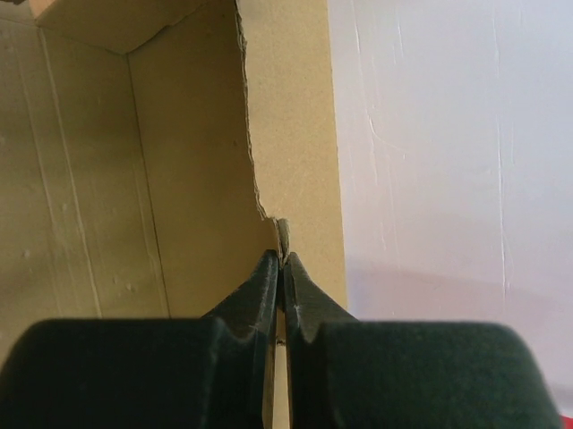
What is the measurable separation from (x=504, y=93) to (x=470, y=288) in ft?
0.81

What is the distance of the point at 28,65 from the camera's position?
20.6 cm

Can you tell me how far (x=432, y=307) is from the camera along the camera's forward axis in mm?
502

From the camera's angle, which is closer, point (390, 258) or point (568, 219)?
point (568, 219)

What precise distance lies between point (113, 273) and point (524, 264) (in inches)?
17.71

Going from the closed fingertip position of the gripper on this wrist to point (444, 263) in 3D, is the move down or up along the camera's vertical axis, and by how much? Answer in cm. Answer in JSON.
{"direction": "down", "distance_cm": 5.0}

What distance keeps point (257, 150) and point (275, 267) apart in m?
0.05

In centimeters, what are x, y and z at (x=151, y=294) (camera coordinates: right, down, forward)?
(-10.9, 6.8, 28.5)

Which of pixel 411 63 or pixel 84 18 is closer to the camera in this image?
pixel 84 18

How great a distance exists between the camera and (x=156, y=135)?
0.26 metres

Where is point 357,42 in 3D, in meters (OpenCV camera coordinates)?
(0.095, -0.218, 0.444)

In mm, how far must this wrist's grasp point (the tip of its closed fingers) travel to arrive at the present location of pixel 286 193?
29

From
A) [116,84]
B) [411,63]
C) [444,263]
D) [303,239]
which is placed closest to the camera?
[303,239]

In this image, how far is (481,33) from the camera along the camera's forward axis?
37.0 cm

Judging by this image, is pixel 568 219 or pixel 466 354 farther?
pixel 568 219

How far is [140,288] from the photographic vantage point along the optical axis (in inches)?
11.03

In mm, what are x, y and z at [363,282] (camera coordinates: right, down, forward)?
(126, 112, 550)

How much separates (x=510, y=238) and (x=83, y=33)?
0.47m

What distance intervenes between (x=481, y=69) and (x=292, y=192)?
34.7cm

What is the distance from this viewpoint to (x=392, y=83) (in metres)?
0.44

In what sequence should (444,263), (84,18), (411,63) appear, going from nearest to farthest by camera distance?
(84,18) < (411,63) < (444,263)

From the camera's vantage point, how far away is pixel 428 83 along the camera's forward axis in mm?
414

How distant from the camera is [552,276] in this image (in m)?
0.41

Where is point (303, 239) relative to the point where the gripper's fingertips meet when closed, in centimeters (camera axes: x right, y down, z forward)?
(1.5, -0.8, 0.7)

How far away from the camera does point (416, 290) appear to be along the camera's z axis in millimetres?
507

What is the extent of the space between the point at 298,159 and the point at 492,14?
0.35 m

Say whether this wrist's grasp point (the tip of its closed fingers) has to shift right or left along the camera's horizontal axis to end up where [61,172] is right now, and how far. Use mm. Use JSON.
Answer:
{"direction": "left", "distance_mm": 142}
